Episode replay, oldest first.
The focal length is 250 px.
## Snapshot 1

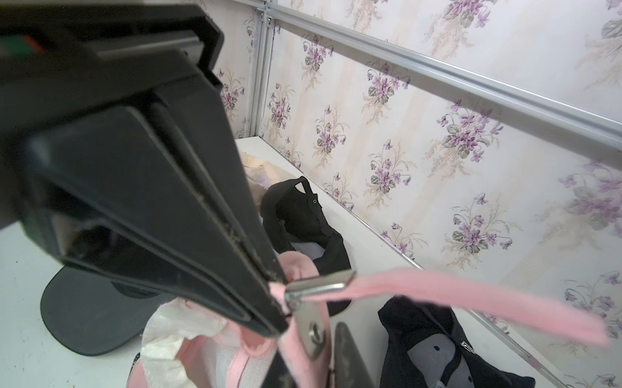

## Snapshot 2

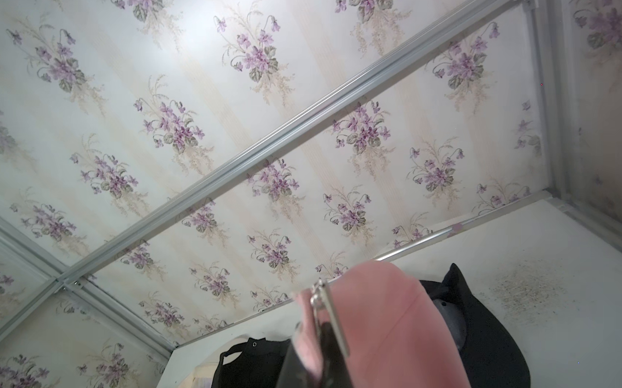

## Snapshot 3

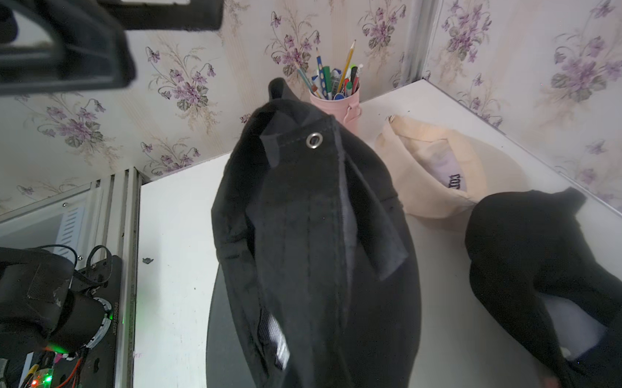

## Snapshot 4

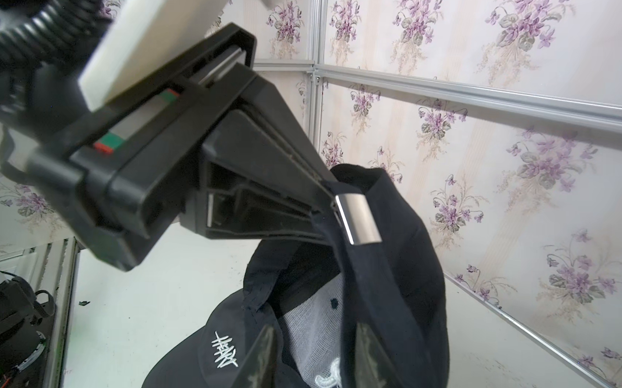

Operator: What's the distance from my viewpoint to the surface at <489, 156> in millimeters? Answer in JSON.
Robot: {"answer_mm": 512}
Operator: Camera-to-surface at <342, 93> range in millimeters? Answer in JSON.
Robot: {"answer_mm": 790}
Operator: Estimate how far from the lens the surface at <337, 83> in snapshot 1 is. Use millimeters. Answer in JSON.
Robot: {"answer_mm": 691}
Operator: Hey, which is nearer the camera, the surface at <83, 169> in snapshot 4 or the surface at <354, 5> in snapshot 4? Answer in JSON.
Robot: {"answer": "surface at <83, 169> in snapshot 4"}
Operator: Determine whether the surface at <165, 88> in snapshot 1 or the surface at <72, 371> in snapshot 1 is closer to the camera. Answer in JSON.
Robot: {"answer": "surface at <165, 88> in snapshot 1"}
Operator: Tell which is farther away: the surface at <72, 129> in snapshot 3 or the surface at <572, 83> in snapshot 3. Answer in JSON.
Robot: {"answer": "surface at <72, 129> in snapshot 3"}
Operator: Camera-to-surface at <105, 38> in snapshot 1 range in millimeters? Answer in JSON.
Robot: {"answer_mm": 69}
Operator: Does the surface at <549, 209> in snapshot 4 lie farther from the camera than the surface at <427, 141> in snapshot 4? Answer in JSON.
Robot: {"answer": false}
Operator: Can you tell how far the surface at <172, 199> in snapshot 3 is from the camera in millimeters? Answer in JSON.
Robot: {"answer_mm": 486}
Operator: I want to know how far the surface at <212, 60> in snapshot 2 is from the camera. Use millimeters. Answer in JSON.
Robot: {"answer_mm": 470}
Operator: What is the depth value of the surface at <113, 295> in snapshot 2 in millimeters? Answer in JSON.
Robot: {"answer_mm": 755}
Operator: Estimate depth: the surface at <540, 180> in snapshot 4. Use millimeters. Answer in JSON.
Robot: {"answer_mm": 455}
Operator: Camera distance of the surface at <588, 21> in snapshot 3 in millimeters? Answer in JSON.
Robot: {"answer_mm": 360}
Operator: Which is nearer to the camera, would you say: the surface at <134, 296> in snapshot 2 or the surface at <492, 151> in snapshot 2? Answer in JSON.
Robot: {"answer": "surface at <492, 151> in snapshot 2"}
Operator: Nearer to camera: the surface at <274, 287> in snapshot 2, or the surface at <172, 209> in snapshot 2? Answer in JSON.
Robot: {"answer": "surface at <172, 209> in snapshot 2"}
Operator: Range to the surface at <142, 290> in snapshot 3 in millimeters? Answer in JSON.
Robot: {"answer_mm": 382}
